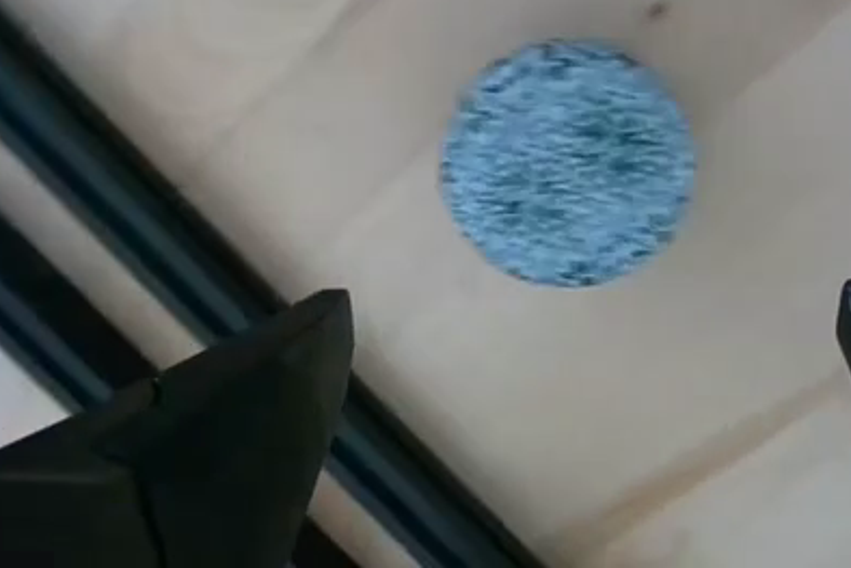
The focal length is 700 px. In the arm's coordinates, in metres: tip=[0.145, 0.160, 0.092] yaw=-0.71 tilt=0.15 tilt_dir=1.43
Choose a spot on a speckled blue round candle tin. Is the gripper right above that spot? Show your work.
Speckled blue round candle tin: pixel (569, 165)
Going straight down, the gripper lands at: (589, 207)
Offset right in the image ≈ -0.005 m
Offset up in the image ≈ 0.010 m
Image right, in the arm's axes = (cos(yaw), sin(yaw)) = (cos(-0.71), sin(-0.71)) = (0.758, -0.652)
Image up, in the arm's axes = (-sin(yaw), cos(yaw)) = (0.652, 0.758)
Move = offset right * image right + offset up * image up = -0.005 * (0.758, -0.652) + 0.010 * (0.652, 0.758) = (0.003, 0.011) m
Target = tip + move = (0.145, 0.160) + (0.003, 0.011) = (0.148, 0.171) m
Distance to move = sqrt(0.003^2 + 0.011^2) = 0.011 m
Lined up (within 0.02 m)? 0.011 < 0.02, so yes
